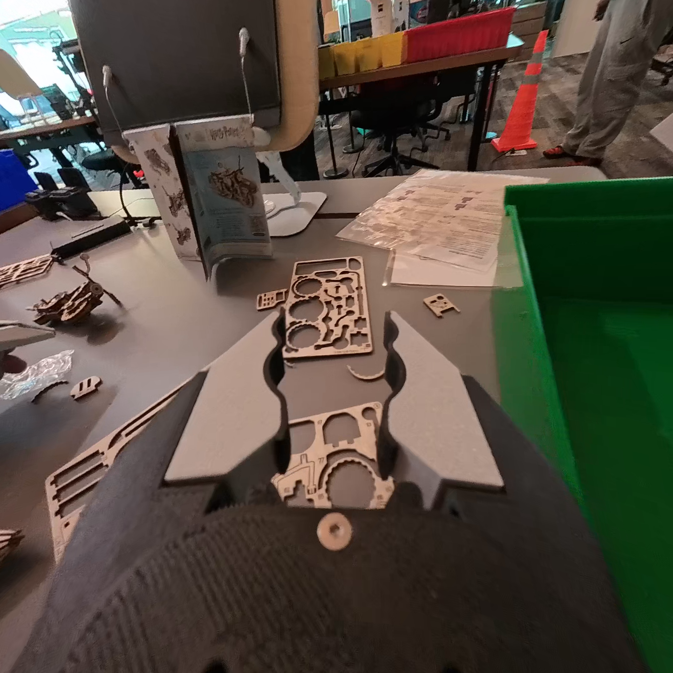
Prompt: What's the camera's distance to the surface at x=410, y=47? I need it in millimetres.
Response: About 1215 mm.

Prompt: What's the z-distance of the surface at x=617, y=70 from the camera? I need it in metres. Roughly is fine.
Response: About 1.64 m.

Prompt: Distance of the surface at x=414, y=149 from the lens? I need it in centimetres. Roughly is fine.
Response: About 276 cm.

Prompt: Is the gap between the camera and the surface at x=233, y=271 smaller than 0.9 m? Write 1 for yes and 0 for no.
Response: 1

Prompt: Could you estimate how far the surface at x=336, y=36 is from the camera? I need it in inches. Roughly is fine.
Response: About 104 in.

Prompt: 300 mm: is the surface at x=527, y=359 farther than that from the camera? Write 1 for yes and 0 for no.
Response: 0

